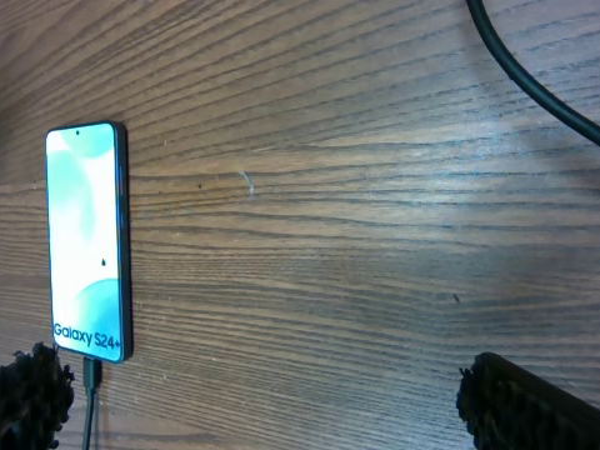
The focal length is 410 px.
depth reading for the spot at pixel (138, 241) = 0.255 m
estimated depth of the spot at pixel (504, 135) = 0.169 m
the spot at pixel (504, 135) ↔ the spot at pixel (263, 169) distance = 0.113 m
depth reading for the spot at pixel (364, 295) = 0.196 m
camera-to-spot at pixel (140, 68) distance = 0.247 m
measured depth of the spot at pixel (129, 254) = 0.258 m
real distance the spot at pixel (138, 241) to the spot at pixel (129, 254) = 0.011 m
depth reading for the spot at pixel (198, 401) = 0.242 m
